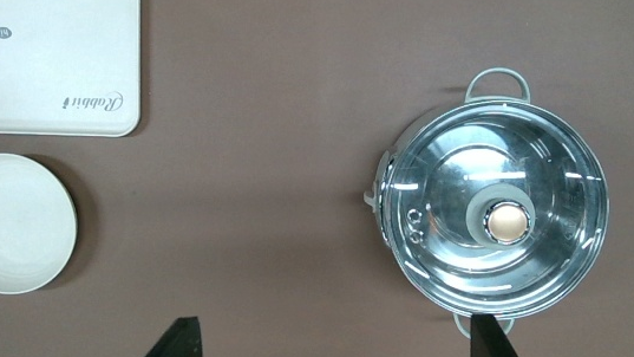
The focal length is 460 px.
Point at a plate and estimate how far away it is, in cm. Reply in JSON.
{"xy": [31, 220], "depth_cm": 65.2}
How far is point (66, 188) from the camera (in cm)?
65.2
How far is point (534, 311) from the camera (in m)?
0.501
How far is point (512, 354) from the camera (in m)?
0.121
